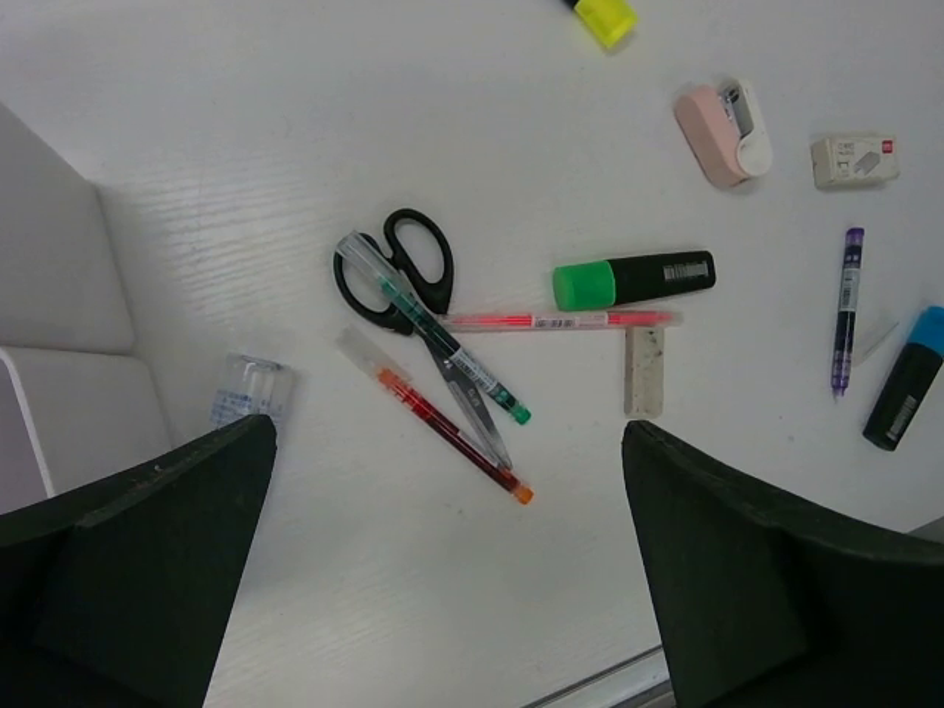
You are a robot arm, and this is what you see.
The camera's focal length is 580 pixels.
Input: If a laser dot intended for the beige eraser fell on the green-tipped pen at (469, 368), would the dot be off to the left or right of where it should be?
Output: Left
Input: Relative to the gripper in the camera image, which side does the beige eraser leave unoccupied, right or left?
Output: Left
Input: Which side should I shove the container at (59, 295) from, right or left, so it slides out of the frame across the more distant side edge?
Output: Left
